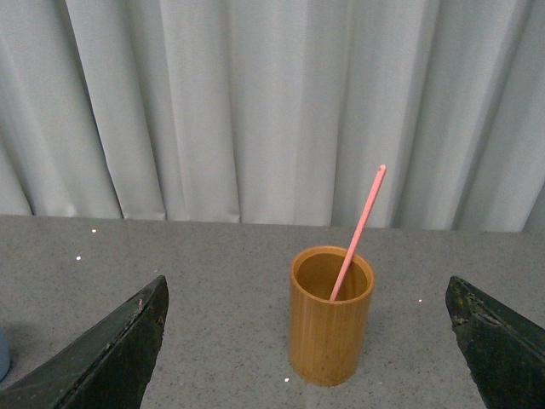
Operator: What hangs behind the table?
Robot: A pale grey curtain
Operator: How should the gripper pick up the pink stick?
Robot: Pinch it gently near its upper end and lift it along its tilt.
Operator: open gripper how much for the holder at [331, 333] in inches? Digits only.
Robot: 2.9
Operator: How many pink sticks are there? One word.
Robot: One
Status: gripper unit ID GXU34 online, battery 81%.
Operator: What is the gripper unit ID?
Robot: The gripper unit ID is GXU34.
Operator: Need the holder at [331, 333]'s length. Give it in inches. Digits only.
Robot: 5.8
